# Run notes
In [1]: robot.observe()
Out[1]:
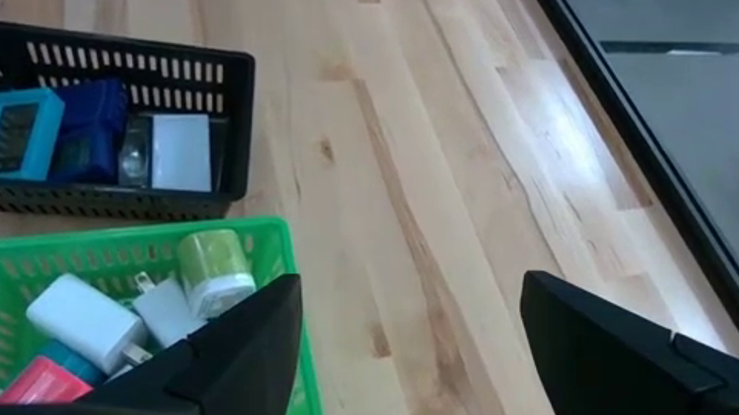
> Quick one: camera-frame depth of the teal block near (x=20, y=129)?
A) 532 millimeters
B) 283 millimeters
B
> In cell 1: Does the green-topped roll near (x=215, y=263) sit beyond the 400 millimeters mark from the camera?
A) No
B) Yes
A
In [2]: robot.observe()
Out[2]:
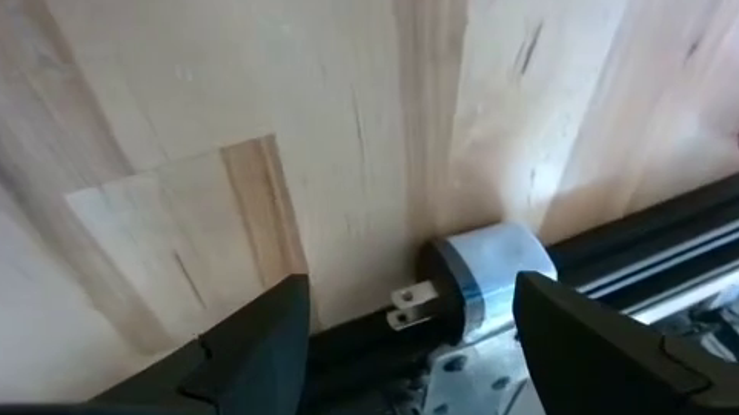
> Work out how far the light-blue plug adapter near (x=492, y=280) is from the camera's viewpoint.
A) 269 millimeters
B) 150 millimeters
B
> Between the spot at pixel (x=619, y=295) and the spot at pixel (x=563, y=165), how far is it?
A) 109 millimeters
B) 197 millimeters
A
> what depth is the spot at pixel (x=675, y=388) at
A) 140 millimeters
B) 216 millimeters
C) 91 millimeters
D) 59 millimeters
D
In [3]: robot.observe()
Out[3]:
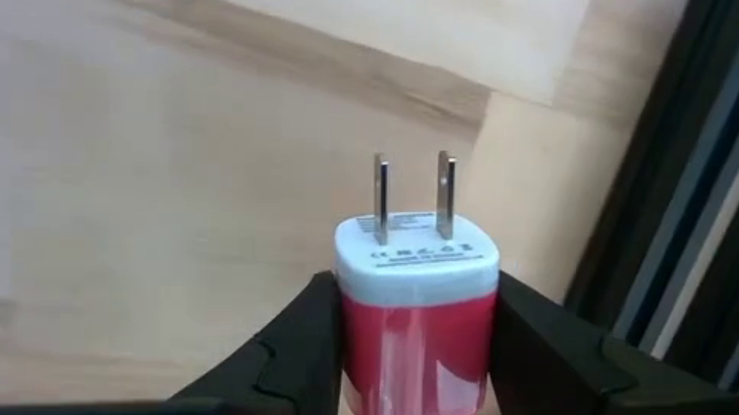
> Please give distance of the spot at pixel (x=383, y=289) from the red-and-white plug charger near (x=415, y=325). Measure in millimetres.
9 millimeters.
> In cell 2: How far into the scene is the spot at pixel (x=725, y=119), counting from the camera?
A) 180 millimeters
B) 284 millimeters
A
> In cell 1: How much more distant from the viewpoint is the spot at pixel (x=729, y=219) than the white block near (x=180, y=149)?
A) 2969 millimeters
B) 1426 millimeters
B
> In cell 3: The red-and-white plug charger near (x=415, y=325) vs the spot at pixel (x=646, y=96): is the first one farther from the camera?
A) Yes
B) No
B
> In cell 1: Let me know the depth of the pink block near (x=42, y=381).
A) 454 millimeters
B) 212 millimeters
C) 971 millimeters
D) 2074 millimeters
B
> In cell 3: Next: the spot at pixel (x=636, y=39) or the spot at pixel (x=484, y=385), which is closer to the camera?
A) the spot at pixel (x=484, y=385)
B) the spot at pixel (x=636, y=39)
A
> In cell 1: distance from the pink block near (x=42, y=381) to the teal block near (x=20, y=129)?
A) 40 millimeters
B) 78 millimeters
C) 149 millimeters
C
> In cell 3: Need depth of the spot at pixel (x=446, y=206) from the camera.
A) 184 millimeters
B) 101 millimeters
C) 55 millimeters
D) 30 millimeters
B
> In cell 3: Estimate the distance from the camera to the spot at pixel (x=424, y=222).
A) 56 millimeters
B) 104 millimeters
B
